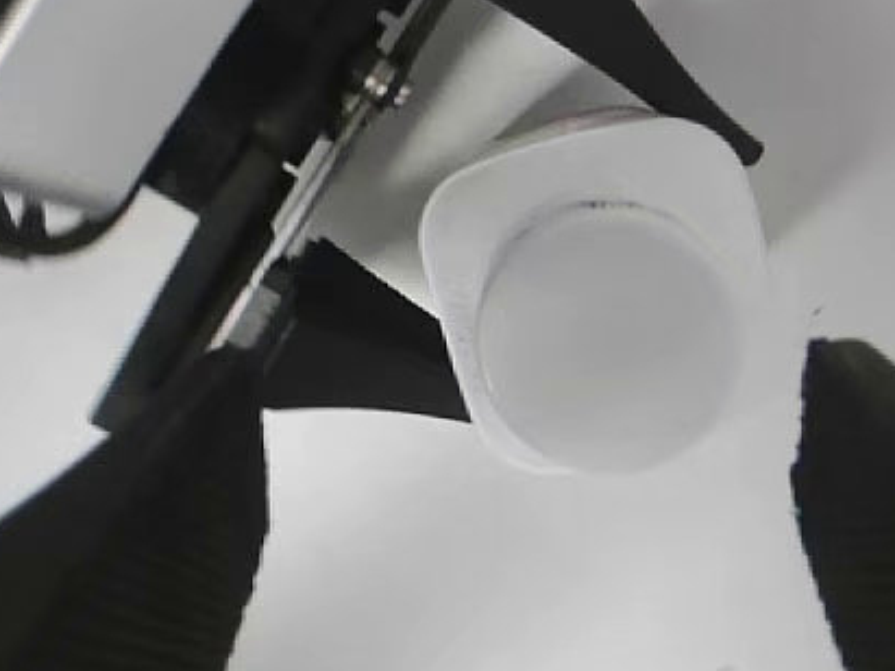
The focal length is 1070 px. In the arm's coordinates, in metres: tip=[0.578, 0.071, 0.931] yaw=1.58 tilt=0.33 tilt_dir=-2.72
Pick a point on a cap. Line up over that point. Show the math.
Cap: pixel (606, 334)
Going straight down, the gripper lands at: (563, 348)
Error right in the image ≈ 0.006 m
Error up in the image ≈ 0.002 m
Image right, in the arm's axes = (cos(yaw), sin(yaw)) = (cos(1.58), sin(1.58)) = (-0.009, 1.000)
Image up, in the arm's axes = (-sin(yaw), cos(yaw)) = (-1.000, -0.009)
Move = error right × image right + error up × image up = 0.006 × (-0.009, 1.000) + 0.002 × (-1.000, -0.009) = (-0.002, 0.006) m
Goal = tip + move = (0.578, 0.071) + (-0.002, 0.006) = (0.576, 0.077) m
Distance to move = √((-0.002)² + 0.006²) = 0.006 m
Lined up before the move (within 0.02 m)? 0.006 < 0.02, so yes
